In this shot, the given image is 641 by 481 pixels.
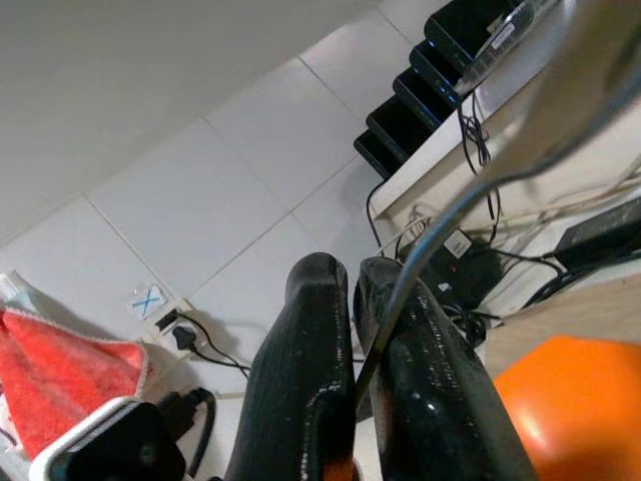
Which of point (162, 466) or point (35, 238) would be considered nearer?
point (162, 466)

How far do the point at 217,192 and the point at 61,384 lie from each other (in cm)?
44.8

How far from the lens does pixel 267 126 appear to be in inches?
36.15

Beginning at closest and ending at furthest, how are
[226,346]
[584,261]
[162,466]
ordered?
[162,466] → [584,261] → [226,346]

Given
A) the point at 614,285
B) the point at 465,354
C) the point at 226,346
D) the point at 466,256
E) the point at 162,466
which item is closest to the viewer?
the point at 465,354

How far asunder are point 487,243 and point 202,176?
58.1cm

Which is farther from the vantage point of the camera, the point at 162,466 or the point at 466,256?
the point at 466,256

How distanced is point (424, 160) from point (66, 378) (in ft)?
2.34

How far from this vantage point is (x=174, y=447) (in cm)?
19.3

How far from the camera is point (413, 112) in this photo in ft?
2.52

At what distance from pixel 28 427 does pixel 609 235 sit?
35.44 inches

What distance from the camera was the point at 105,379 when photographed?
27.36 inches

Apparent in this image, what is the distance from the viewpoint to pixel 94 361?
696 mm

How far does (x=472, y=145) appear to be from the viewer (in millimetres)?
588

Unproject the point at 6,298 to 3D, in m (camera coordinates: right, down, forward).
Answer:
(-0.568, 0.116, 0.730)

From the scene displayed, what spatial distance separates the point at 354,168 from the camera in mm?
931

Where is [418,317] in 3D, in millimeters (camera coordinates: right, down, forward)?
(17, 14, 68)

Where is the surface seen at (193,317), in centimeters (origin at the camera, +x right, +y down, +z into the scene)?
(-24.3, 16.0, 78.1)

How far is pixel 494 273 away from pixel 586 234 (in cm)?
18.4

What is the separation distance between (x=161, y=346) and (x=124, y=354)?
65mm

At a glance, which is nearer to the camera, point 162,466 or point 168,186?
point 162,466

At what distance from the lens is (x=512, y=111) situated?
515 mm

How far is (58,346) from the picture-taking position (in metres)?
0.70
